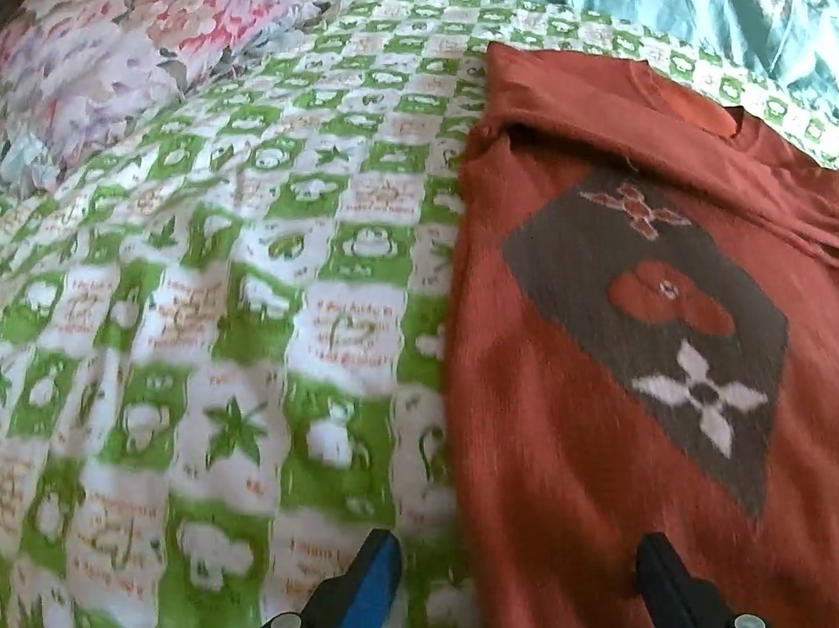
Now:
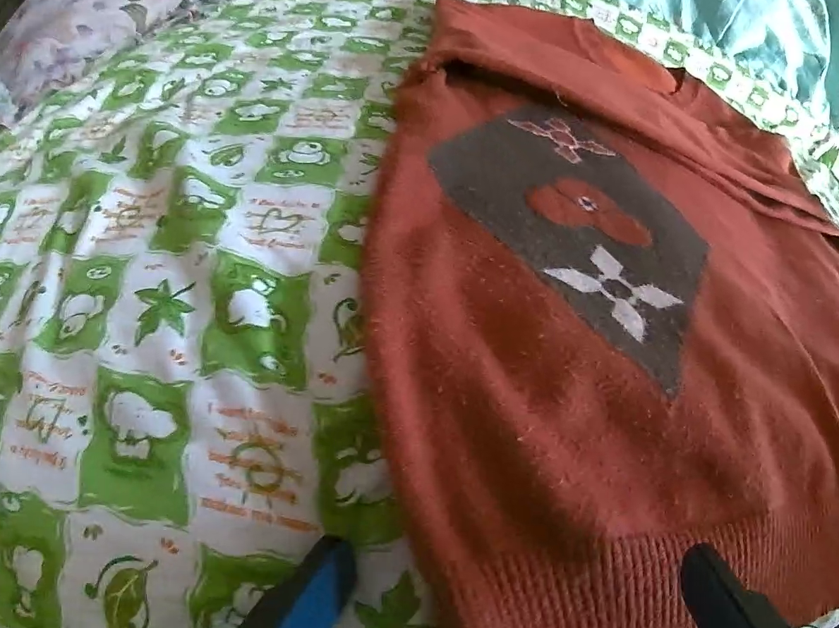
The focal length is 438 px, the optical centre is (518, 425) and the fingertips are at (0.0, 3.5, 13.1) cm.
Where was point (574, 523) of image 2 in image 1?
out of view
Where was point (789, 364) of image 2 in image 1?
out of view
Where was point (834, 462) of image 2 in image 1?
out of view
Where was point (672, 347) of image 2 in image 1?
[758, 458]
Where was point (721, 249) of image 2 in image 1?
[798, 322]
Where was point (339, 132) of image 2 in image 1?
[404, 215]
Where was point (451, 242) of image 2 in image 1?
[536, 358]
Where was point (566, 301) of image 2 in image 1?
[655, 420]
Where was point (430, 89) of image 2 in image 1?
[496, 161]
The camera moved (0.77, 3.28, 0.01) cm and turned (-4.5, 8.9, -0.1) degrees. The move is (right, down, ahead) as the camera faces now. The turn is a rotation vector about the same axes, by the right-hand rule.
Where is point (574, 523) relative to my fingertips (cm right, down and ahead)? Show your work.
Same point in image 1: out of view, so can't triangulate
Estimated depth ≈ 12.5 cm
Right of the camera = (x - centre x) · depth / focal length = (574 - 518) · 12.5 / 438 = 1.6 cm
Down from the camera = (y - centre y) · depth / focal length = (523 - 425) · 12.5 / 438 = 2.8 cm
From the fingertips = (right, down, depth) - fingertips = (1.6, 2.8, 12.5) - (0.0, 3.5, 13.1) = (1.6, -0.7, -0.6) cm
Would the fingertips close on that exact spot? yes
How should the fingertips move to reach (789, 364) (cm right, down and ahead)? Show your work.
Same point in image 1: out of view, so can't triangulate
Estimated depth ≈ 21.3 cm
Right of the camera ≈ 15.4 cm
Down from the camera ≈ -3.5 cm
From the fingertips = (right, down, depth) - fingertips = (15.4, -3.5, 21.3) - (0.0, 3.5, 13.1) = (15.4, -7.0, 8.2) cm
Would the fingertips close on that exact spot? no
